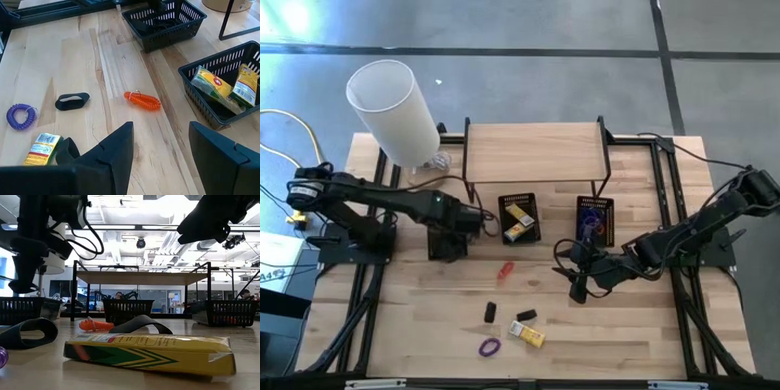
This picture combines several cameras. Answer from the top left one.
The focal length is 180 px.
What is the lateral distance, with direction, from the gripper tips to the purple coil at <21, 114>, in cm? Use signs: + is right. -23.6
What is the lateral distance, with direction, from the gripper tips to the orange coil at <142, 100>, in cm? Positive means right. -2.1
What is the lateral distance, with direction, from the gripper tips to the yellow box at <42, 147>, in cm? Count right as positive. -16.4
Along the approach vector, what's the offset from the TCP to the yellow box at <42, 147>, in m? 0.115
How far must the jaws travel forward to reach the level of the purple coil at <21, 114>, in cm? 18.2
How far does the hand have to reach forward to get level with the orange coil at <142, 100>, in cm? 18.4
